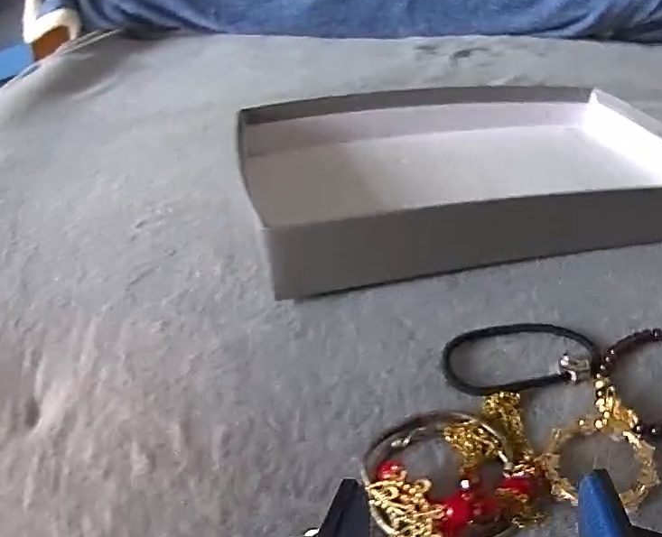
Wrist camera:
In this image, the depth of the surface at <423, 121> is roughly 16.0 inches.
The distance between the lens and the surface at <69, 436> is 7.4 inches.
The distance between the lens and the surface at <314, 16> is 37.4 inches.
A string stretched from the surface at <69, 436> to the surface at <423, 121> would measure 12.7 inches.
From where the picture was taken, the surface at <649, 143> is about 14.2 inches away.
The camera depth at the surface at <344, 372> is 8.0 inches.
The camera is separated from the surface at <354, 441> by 6.9 inches.
The surface at <63, 162> sits 16.9 inches from the camera.
